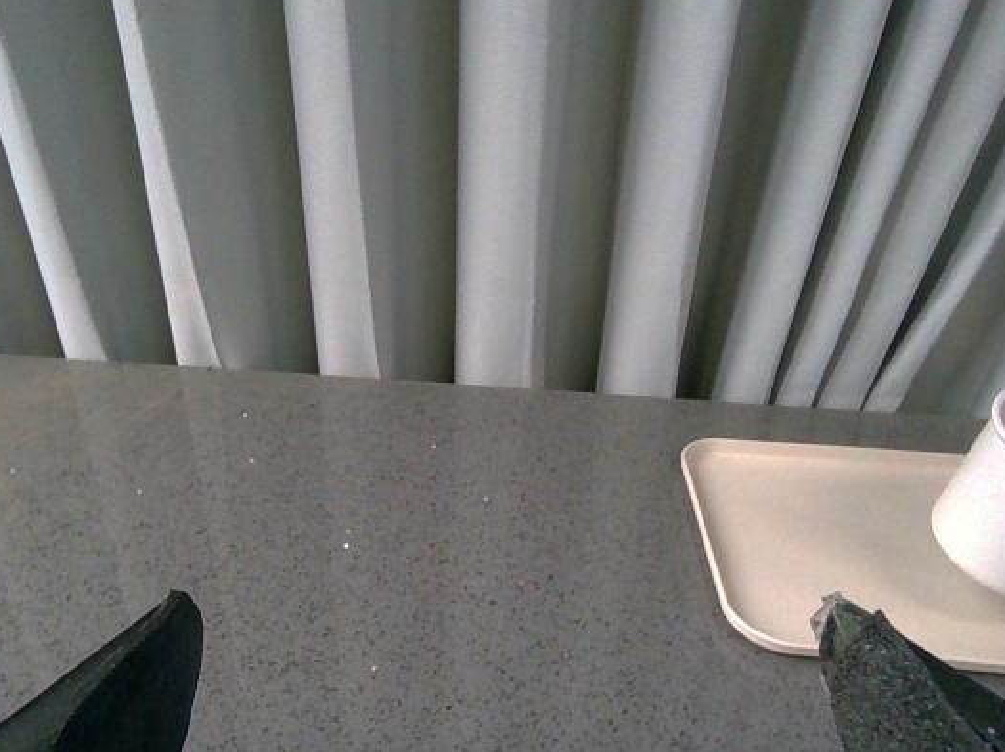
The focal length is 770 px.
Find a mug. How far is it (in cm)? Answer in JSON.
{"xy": [1002, 496], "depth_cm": 38.2}
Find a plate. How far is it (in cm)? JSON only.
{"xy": [781, 536], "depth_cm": 50.6}
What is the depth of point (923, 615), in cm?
43.9
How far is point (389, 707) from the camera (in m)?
0.381
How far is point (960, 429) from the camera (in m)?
0.638
